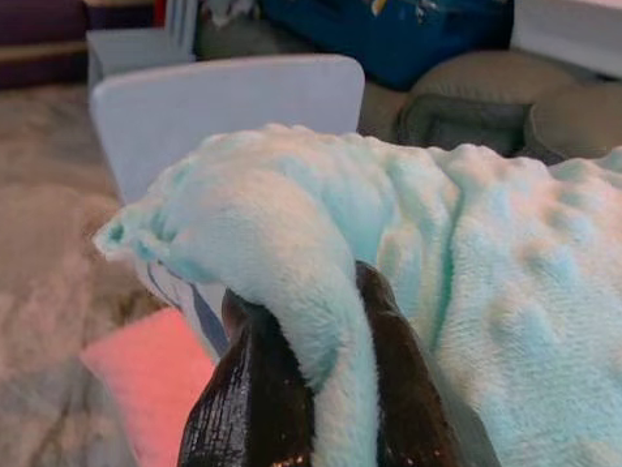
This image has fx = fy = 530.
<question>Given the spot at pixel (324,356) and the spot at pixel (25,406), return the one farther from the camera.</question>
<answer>The spot at pixel (25,406).</answer>
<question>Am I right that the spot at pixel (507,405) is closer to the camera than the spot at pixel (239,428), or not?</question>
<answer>Nope.</answer>
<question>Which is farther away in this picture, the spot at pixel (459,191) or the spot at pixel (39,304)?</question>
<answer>The spot at pixel (39,304).</answer>
